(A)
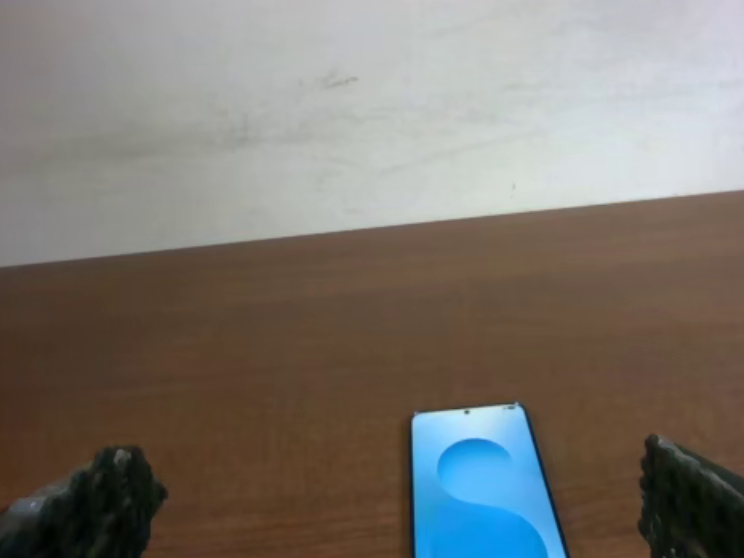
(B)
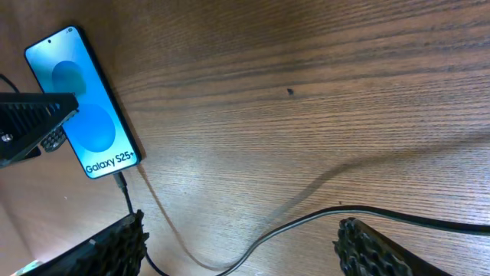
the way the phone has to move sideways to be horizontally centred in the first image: left.
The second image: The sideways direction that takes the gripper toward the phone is left.
